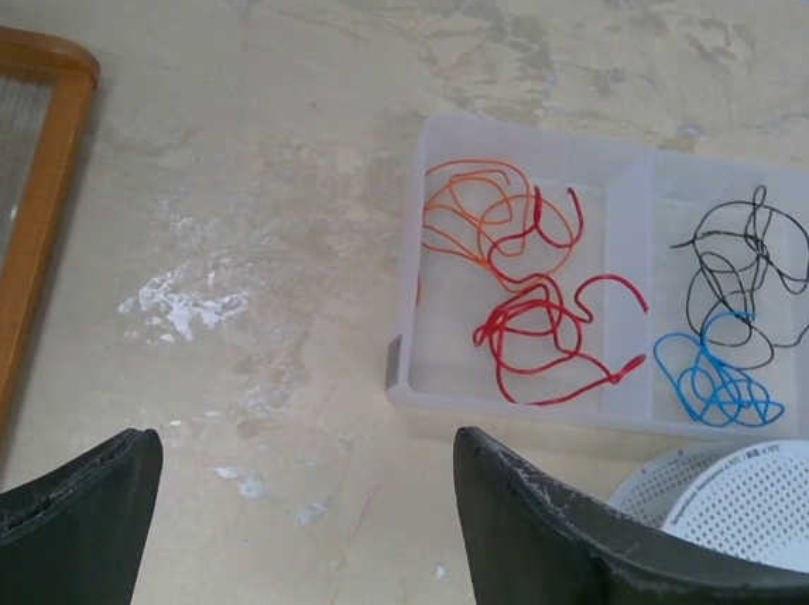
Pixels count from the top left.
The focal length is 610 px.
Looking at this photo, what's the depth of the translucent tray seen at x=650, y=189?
14.6 in
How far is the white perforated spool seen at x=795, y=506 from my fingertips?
12.7 in
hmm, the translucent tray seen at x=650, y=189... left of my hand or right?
right
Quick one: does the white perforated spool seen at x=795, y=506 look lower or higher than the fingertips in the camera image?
lower
